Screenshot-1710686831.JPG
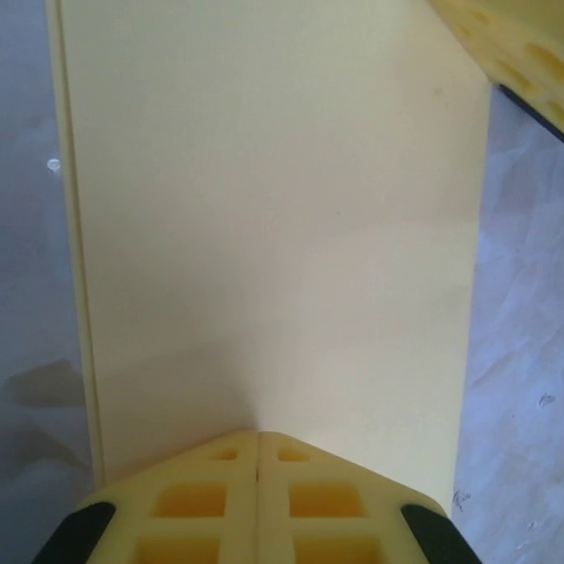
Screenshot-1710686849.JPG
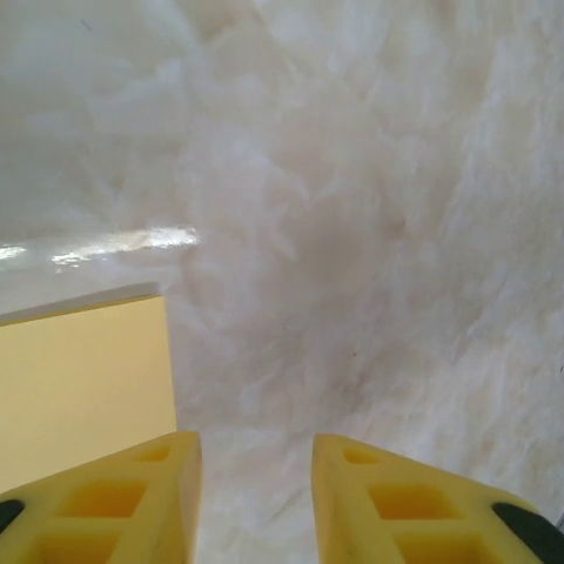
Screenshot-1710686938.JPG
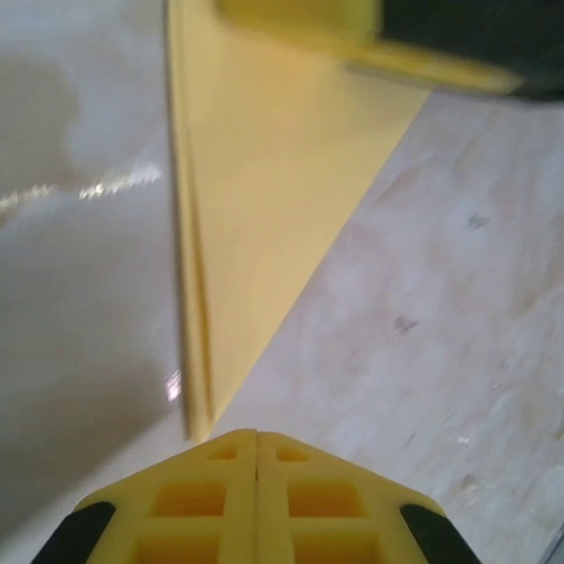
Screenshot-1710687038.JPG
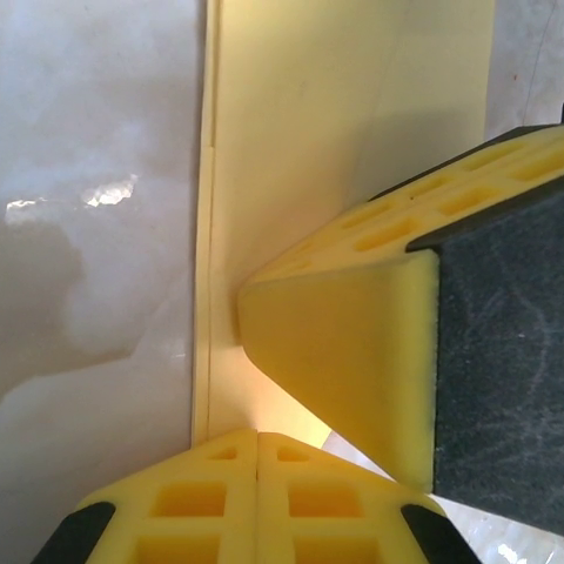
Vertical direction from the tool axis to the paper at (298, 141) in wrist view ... up
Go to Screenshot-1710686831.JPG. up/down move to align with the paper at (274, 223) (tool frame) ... 2 in up
